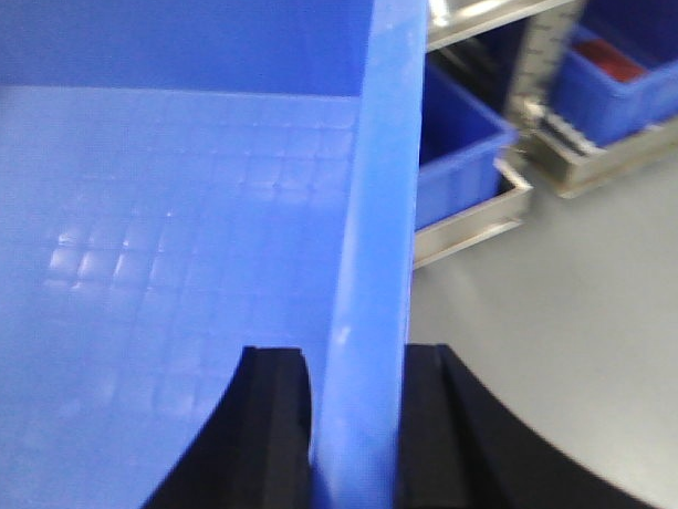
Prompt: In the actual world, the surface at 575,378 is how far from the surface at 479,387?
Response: ~1119 millimeters

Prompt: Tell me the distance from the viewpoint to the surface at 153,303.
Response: ~289 millimeters

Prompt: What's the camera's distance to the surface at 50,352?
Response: ~287 millimeters

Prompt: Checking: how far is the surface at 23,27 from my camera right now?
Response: ~321 millimeters

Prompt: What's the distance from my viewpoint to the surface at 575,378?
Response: ~1095 millimeters

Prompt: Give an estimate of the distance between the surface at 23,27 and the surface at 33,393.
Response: ~214 millimeters

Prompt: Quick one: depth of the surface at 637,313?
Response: ~1107 millimeters

